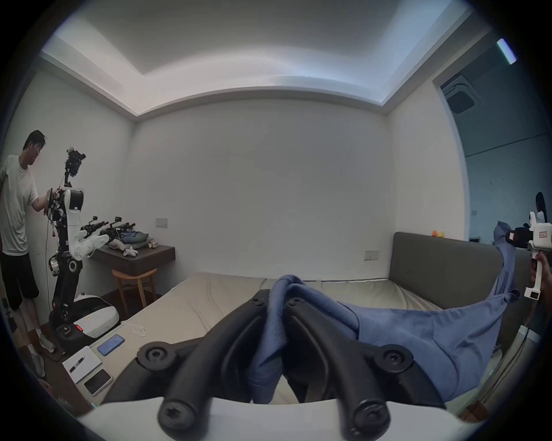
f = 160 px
[INFO] lens-to-point at (384, 107) distance (m): 1.3
[INFO] camera depth of the point at (372, 263) (m): 1.4
[INFO] the point at (385, 251) camera range (m): 1.4
[INFO] real distance the point at (385, 251) to the point at (372, 263) (m): 0.2
[INFO] Distance (the point at (226, 203), the point at (275, 207)) (m): 0.5
[INFO] the point at (275, 207) distance to camera (m): 1.4
